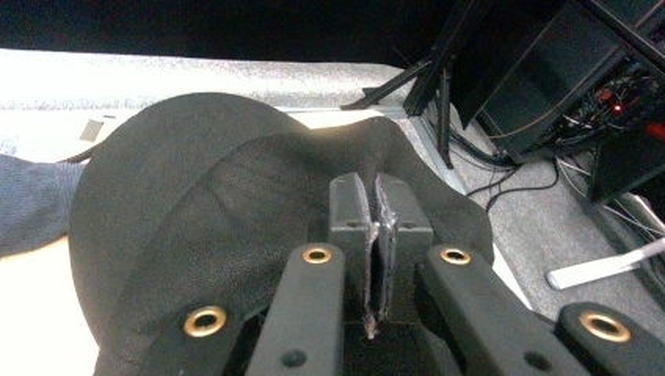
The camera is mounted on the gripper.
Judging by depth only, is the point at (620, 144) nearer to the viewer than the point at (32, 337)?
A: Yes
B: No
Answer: B
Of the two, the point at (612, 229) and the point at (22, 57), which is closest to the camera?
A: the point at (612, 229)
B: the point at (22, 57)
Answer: B
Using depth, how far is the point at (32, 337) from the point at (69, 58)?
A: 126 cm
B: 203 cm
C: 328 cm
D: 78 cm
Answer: A
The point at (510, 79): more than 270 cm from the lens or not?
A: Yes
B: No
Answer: B
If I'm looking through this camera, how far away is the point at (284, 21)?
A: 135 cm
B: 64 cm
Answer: A
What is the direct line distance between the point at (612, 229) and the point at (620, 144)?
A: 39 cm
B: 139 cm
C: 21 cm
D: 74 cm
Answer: A
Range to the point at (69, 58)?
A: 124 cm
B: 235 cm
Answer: A
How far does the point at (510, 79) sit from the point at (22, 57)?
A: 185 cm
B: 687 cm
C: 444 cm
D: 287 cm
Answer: A
